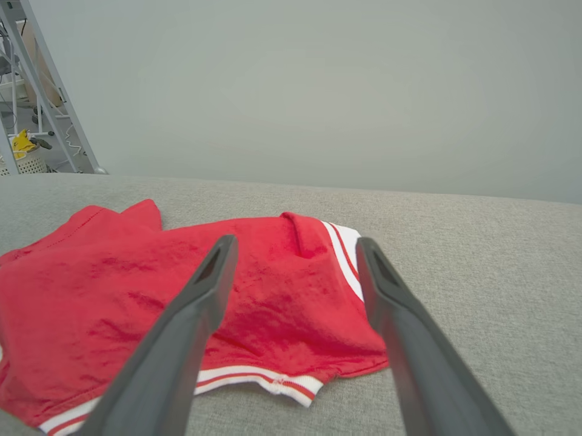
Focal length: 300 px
1. Is the spot at column 141, row 310 at a shallower depth than the spot at column 284, row 150?
yes
2. What is the true 3D distance from the spot at column 284, row 150 to the spot at column 387, row 418? [cm]
53.0 centimetres
3. distance camera the spot at column 40, row 119
[cm]
200.3 centimetres
